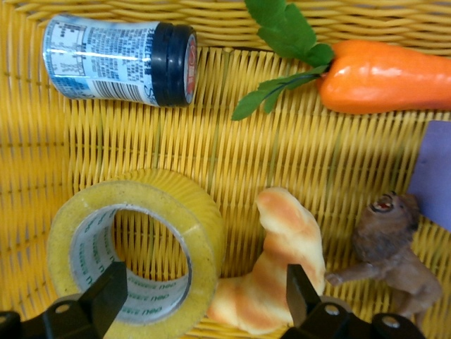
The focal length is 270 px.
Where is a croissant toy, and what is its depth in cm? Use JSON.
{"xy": [282, 260], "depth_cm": 18.6}
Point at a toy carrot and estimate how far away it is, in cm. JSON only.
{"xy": [385, 76], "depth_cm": 15.5}
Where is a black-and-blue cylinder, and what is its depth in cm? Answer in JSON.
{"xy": [119, 61], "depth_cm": 14.9}
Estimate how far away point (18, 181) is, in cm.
18.7
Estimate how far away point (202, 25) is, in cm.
16.9
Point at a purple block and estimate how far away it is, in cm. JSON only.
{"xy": [434, 174], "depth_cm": 17.3}
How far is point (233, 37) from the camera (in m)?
0.176
